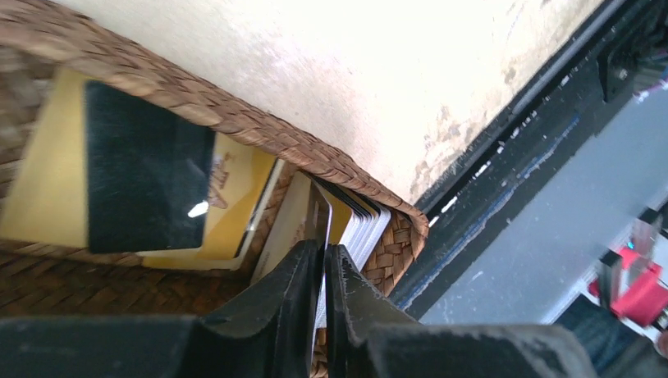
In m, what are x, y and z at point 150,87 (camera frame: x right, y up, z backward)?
(-0.048, 0.027, -0.093)

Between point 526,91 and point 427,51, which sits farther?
point 526,91

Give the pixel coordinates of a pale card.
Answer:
(317,211)

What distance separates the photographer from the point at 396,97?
0.236 m

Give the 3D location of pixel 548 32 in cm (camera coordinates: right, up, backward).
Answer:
(17.6, 12.9, -28.5)

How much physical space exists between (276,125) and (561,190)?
40.6 cm

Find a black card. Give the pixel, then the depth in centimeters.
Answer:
[143, 175], 17.3 centimeters

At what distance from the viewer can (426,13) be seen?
0.215 metres

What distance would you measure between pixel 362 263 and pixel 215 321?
0.145 metres

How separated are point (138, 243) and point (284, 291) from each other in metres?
0.134

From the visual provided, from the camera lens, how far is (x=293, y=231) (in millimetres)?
207

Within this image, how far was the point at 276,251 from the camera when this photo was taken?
0.220m

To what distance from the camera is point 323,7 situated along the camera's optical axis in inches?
7.13

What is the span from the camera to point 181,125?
171 mm

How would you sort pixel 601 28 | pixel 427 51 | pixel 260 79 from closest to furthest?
pixel 260 79
pixel 427 51
pixel 601 28

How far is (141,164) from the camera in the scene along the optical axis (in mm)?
170

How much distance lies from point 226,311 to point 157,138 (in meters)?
0.122

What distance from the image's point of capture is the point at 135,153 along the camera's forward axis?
0.546 feet

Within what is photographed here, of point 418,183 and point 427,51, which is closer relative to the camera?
point 427,51
